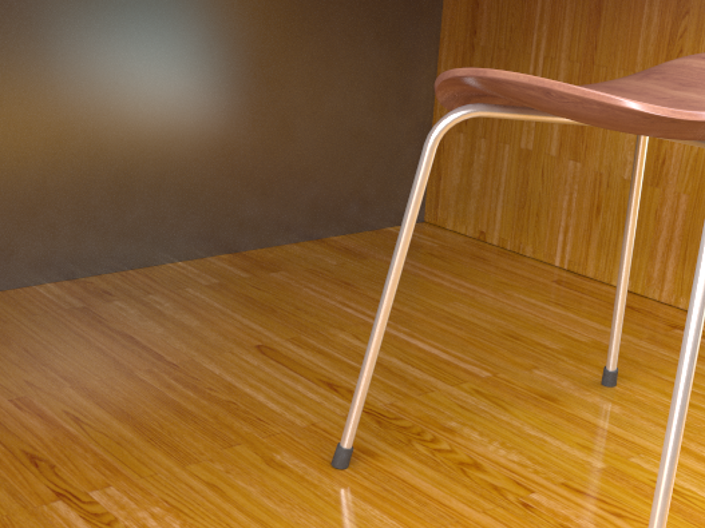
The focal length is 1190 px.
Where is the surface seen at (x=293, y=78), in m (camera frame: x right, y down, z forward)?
(-0.09, -0.28, 1.83)

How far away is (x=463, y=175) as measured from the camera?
2004mm

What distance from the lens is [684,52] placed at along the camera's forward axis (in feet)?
5.42

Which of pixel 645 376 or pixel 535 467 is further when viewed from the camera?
pixel 645 376

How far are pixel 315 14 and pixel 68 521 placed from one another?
103 centimetres

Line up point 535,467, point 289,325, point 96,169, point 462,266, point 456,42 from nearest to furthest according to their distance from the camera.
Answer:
1. point 535,467
2. point 289,325
3. point 96,169
4. point 462,266
5. point 456,42

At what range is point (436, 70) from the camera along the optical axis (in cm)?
202

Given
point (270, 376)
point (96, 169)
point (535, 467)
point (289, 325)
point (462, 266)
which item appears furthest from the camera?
point (462, 266)

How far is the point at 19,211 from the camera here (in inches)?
62.8

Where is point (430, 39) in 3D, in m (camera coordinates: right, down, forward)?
(0.13, -0.37, 1.99)

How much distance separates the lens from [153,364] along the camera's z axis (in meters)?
1.39

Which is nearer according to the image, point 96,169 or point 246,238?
point 96,169

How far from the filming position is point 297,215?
191 cm

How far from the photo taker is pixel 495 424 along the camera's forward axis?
1.28 meters

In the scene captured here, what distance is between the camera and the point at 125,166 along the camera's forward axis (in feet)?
5.52

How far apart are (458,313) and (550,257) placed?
306 mm

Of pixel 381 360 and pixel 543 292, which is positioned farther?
pixel 543 292

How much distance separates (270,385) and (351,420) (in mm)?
224

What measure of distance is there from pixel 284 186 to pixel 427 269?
0.26 m

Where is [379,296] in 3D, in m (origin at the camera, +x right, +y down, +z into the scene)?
(0.04, 0.05, 1.68)

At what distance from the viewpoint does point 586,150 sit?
1799 millimetres

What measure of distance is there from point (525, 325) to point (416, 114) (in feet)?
1.79

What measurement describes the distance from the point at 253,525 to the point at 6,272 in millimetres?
721
